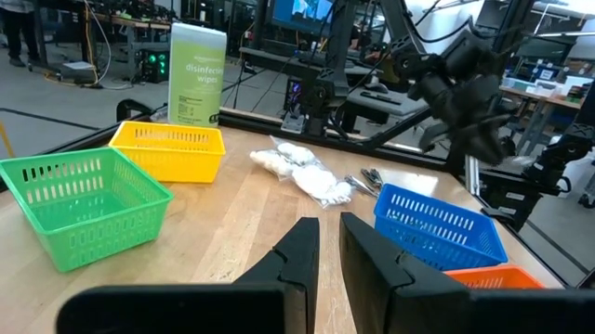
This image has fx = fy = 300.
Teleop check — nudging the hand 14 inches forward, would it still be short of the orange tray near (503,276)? No.
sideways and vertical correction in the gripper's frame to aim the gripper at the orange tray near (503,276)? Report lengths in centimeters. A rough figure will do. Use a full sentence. To center the orange tray near (503,276) on the tool axis, the gripper moves 21 centimeters right and 16 centimeters down.
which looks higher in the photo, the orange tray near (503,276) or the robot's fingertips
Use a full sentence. In the photo, the robot's fingertips appear higher than the orange tray near (503,276).
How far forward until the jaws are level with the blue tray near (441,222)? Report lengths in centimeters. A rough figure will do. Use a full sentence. Moving straight along its axis, the tool tip reaches the level of the blue tray near (441,222) after 29 centimeters.
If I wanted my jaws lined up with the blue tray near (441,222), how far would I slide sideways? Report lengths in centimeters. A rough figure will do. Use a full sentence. The lateral move that lines the hand up with the blue tray near (441,222) is 20 centimeters right.
